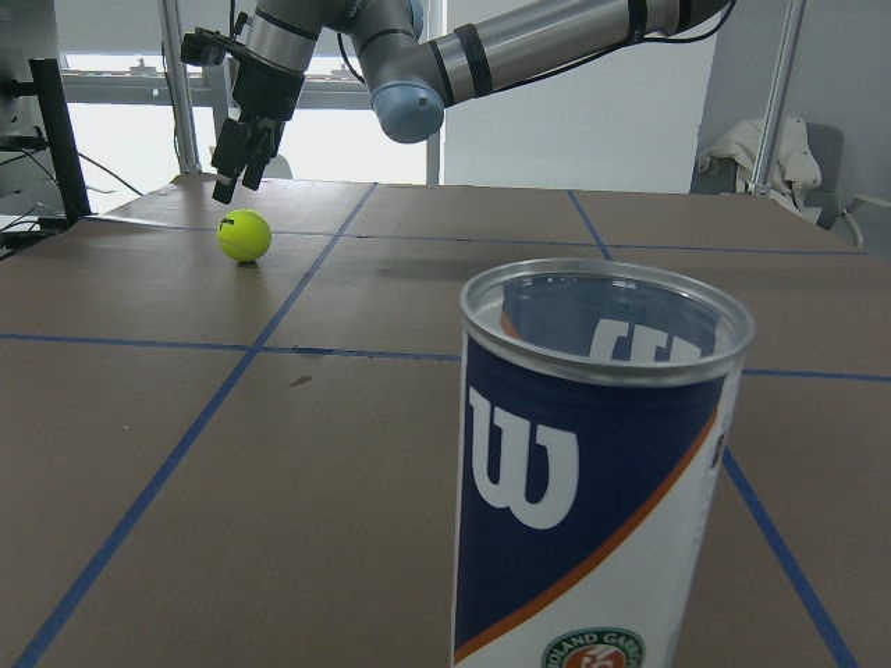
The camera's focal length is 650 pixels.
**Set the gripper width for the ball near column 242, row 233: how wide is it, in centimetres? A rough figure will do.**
7 centimetres or so.

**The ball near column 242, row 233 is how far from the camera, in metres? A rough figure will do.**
Maybe 0.82 metres.

